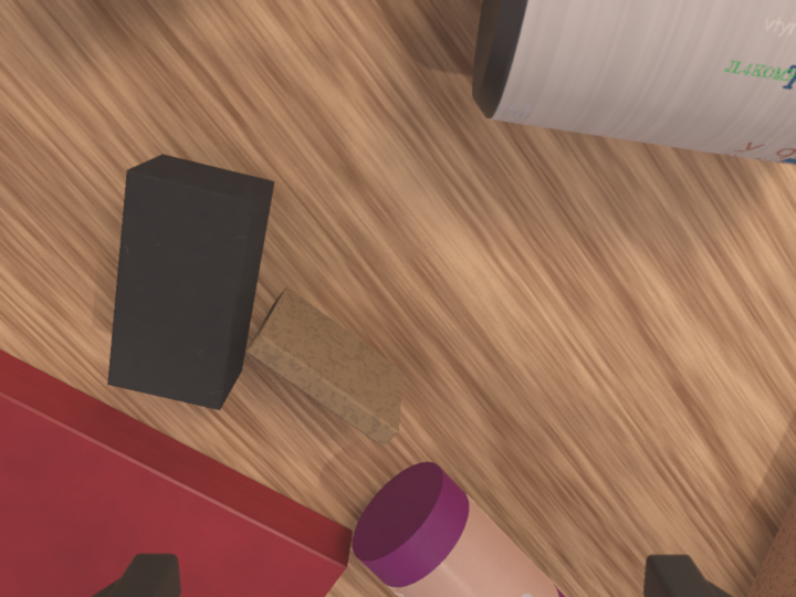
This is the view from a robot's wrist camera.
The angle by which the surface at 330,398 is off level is 0°.
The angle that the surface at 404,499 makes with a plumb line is 0°.
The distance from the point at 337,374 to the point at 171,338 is 5.5 cm.
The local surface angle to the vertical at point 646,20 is 76°.
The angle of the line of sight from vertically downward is 21°.
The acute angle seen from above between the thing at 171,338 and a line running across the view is 77°.
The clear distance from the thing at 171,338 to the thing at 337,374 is 0.7 cm.
